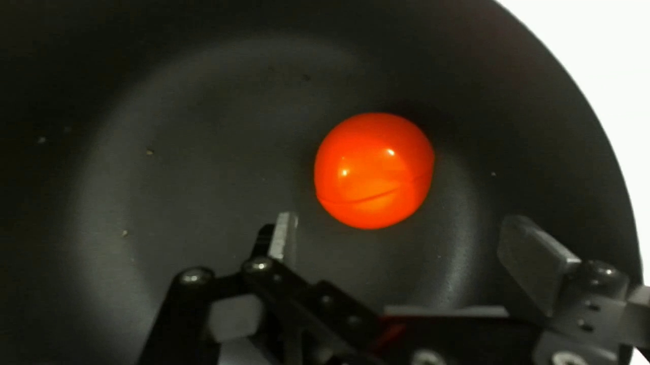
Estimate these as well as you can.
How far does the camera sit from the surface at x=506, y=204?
about 19 centimeters
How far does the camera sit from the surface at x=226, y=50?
about 20 centimeters
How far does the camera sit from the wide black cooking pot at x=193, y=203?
about 22 centimeters
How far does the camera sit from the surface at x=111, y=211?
about 22 centimeters
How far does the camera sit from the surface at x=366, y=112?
about 21 centimeters
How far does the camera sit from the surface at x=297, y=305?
about 9 centimeters
